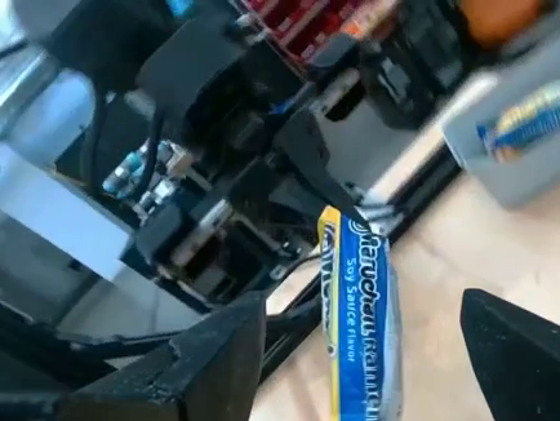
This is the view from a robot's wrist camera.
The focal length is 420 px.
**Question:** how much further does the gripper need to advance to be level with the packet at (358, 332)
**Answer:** Approximately 3 in.

